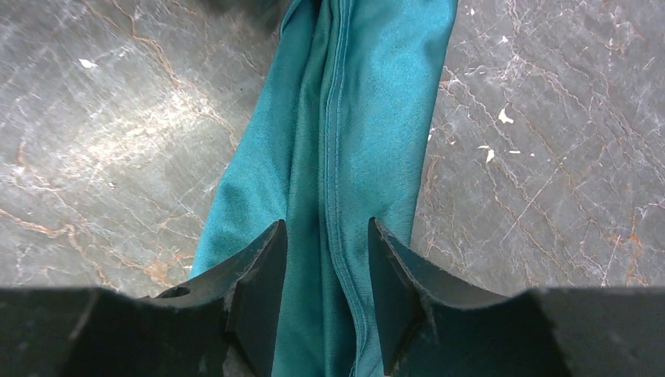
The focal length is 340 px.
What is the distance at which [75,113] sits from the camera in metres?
0.160

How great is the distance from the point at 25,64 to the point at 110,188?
6.6 cm

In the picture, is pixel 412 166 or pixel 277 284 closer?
pixel 277 284

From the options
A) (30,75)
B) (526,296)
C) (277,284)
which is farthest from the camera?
(30,75)

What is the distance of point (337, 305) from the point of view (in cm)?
17.5

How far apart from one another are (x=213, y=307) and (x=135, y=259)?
0.139 meters

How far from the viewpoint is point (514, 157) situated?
21.0cm

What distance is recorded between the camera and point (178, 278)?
0.175m

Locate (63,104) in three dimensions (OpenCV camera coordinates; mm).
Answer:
(-126, -40, 159)

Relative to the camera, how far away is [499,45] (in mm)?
202

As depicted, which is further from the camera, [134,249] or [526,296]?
[134,249]

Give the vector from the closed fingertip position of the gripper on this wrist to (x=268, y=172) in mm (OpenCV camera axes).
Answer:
(-30, -26, 24)

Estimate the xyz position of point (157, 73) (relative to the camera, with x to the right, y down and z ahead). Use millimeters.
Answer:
(-85, -57, 166)

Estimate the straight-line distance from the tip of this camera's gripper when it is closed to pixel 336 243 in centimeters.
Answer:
2.8

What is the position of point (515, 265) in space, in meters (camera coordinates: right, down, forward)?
(0.118, 0.048, 0.216)

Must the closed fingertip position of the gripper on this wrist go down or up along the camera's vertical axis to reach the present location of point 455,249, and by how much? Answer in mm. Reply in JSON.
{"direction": "down", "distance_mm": 20}

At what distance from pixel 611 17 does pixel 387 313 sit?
0.252 m

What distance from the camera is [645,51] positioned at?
22.4cm

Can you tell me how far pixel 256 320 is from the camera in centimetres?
8.2

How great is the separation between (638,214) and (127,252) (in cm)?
32.2

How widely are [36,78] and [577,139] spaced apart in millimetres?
304

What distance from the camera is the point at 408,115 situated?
0.183 meters

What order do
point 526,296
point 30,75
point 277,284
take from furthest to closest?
point 30,75 → point 277,284 → point 526,296

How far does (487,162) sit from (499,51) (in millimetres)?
67

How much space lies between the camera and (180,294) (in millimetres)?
71

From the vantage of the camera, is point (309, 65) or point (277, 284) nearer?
point (277, 284)

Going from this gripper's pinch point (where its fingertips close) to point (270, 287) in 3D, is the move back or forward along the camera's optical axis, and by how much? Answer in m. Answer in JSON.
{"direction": "back", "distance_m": 0.047}
